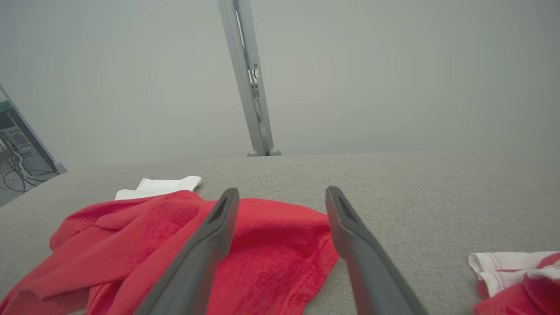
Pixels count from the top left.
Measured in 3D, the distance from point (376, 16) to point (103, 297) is 673 millimeters.
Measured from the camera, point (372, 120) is 618 millimeters away.
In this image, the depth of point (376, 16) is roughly 484 millimeters.
